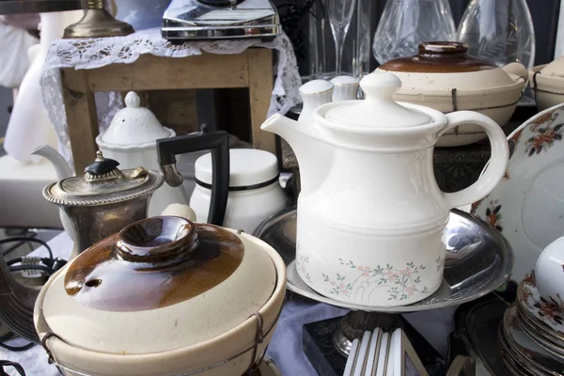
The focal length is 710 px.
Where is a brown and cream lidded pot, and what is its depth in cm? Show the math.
Pixel: (459, 86)
Edge pixels: (380, 66), (517, 101)
Span in the image = √((517 - 380)² + (101 - 66)²) = 141 px
True span ≈ 16.7 cm
Distance from the camera = focal length · true span / span in the image = 710 · 16.7 / 141 = 84.1 cm
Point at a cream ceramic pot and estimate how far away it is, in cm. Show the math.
Pixel: (378, 195)
Edge pixels: (361, 304), (395, 76)
Span in the image = √((395 - 361)² + (304 - 76)²) = 231 px
True span ≈ 22.1 cm
Distance from the camera = focal length · true span / span in the image = 710 · 22.1 / 231 = 67.9 cm
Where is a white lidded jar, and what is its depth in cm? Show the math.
Pixel: (139, 148)
Edge pixels: (125, 97), (167, 205)
Span in the image = √((167 - 125)² + (205 - 97)²) = 116 px
True span ≈ 16.0 cm
Distance from the camera = focal length · true span / span in the image = 710 · 16.0 / 116 = 97.9 cm
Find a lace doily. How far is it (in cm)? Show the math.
Pixel: (158, 49)
Edge pixels: (41, 79), (295, 60)
Span in the image = √((295 - 41)² + (79 - 60)²) = 255 px
True span ≈ 36.3 cm
Distance from the camera = focal length · true span / span in the image = 710 · 36.3 / 255 = 101.1 cm
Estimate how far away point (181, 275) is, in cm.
57.5
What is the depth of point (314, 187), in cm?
71.1
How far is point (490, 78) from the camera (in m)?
0.83
